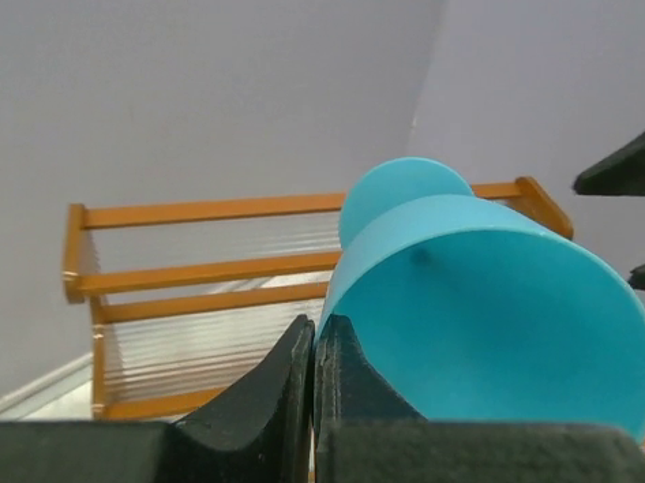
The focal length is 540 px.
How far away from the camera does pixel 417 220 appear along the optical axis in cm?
14.5

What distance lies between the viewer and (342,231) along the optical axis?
28.0 cm

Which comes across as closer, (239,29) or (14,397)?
(239,29)

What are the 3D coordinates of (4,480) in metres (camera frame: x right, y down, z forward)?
(-0.019, 0.014, 0.031)

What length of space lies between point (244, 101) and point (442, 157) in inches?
17.37

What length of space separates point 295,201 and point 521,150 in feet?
1.589

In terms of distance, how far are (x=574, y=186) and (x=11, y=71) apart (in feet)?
1.554

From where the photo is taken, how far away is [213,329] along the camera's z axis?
76.3 centimetres

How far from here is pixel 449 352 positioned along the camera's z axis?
0.190 m

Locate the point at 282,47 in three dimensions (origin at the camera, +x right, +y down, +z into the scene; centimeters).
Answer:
(-4.9, -24.4, 68.2)

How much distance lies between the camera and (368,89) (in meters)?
0.851

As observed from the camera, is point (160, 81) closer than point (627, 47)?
Yes

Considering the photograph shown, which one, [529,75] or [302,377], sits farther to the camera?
[529,75]

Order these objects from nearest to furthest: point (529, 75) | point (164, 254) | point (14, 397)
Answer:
point (164, 254)
point (14, 397)
point (529, 75)

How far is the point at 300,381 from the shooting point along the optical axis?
0.319ft

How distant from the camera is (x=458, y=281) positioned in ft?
0.636

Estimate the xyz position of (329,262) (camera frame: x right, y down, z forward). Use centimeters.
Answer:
(0.7, 2.0, 49.1)

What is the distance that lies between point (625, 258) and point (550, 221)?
0.325 metres

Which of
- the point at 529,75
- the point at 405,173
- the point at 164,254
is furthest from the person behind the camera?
the point at 529,75

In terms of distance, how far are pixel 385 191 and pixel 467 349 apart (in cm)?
11.0

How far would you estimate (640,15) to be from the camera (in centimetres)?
67.0

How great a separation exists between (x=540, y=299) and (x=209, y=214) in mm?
403

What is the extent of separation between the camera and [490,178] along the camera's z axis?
0.929 m
